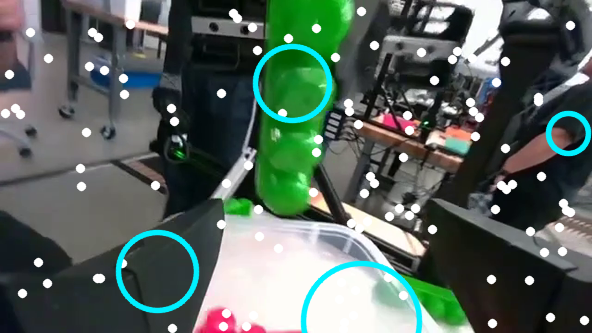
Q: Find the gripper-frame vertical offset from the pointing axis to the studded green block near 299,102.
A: In the eye-in-hand camera, the up/down gap between the gripper's aim and the studded green block near 299,102 is 1.5 inches up.
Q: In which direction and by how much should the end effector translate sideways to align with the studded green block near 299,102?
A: The horizontal offset in the image from the tool tip to the studded green block near 299,102 is 0.3 inches left.
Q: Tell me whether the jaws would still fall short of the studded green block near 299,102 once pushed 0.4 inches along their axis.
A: yes
